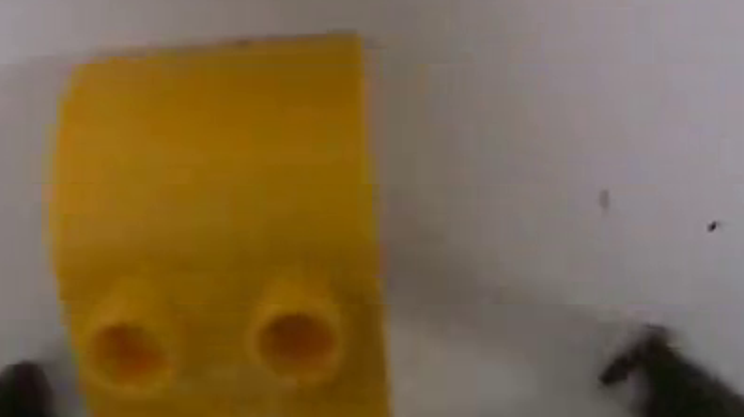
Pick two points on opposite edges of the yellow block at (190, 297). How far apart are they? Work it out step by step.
Real size: about 3.1 cm
Endpoints: (61, 309), (379, 281)
Size in the image = sqrt((379 - 61)^2 + (309 - 281)^2) = 319 px
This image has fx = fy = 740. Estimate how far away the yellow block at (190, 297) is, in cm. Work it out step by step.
Distance = focal length * real size / size in the image = 740 * 3.1 / 319 = 7.2 cm
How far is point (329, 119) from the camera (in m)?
0.07
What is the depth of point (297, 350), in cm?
7.0
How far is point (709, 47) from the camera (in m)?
0.08
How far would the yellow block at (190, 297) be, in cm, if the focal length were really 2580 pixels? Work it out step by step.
Distance = focal length * real size / size in the image = 2580 * 3.1 / 319 = 25.1 cm
